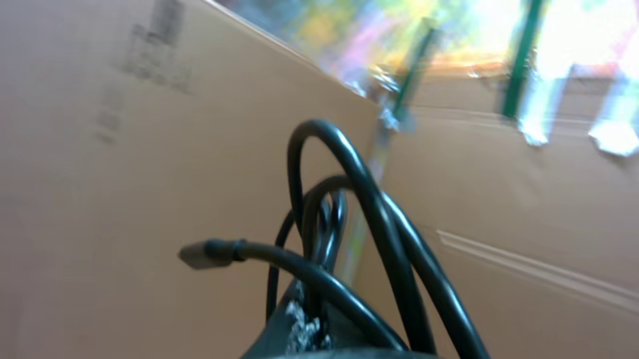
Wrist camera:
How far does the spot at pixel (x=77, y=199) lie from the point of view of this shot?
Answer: approximately 42.6 centimetres
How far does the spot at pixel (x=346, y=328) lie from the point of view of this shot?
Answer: approximately 6.4 centimetres
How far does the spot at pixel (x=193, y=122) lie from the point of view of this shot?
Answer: approximately 51.0 centimetres
